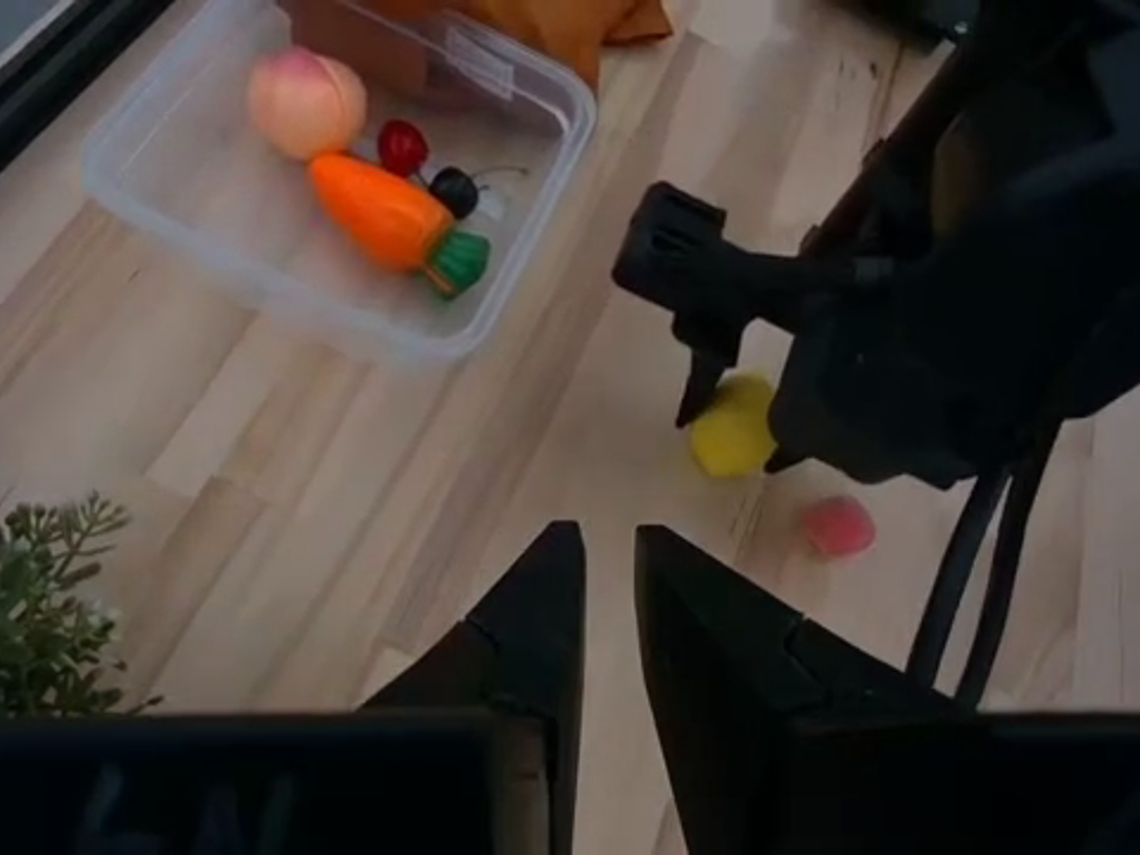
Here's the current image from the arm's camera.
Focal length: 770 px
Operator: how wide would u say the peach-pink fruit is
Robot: 0.053 m
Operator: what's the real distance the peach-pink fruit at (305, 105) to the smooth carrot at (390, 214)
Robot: 0.064 m
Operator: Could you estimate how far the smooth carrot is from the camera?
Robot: 0.339 m
